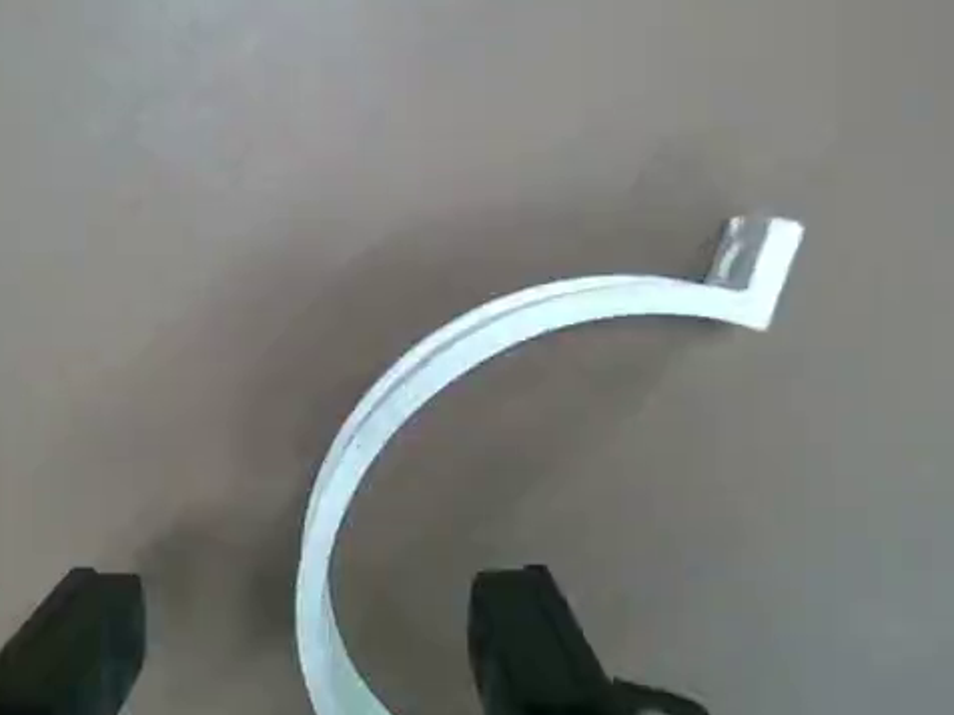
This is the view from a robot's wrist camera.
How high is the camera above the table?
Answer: Around 7.5 inches
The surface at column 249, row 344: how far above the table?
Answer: Around 0.0 inches
